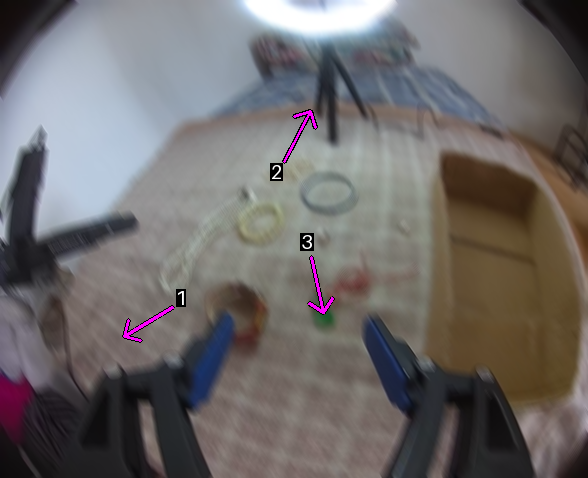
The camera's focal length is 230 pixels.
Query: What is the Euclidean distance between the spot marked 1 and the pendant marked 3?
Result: 25.9 cm
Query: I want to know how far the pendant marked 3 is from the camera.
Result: 20.1 cm
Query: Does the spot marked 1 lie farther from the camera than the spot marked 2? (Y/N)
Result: N
